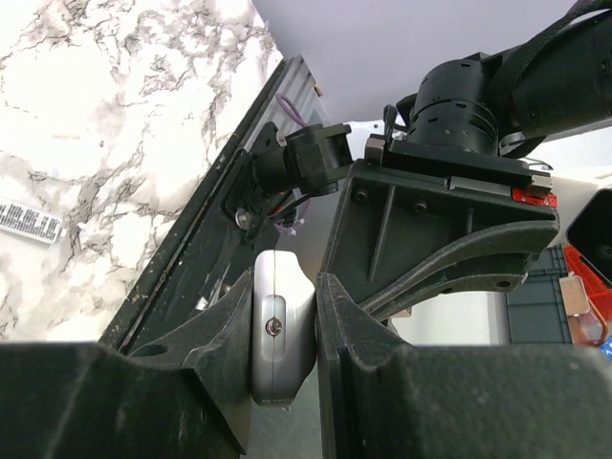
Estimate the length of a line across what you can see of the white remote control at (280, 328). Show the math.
Actual size: about 1.5 cm
Edge pixels: (252, 328), (313, 328)
Size in pixels = 313 - 252 = 61 px
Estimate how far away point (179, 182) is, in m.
0.429
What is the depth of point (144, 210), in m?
0.384
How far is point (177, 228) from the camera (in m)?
0.418
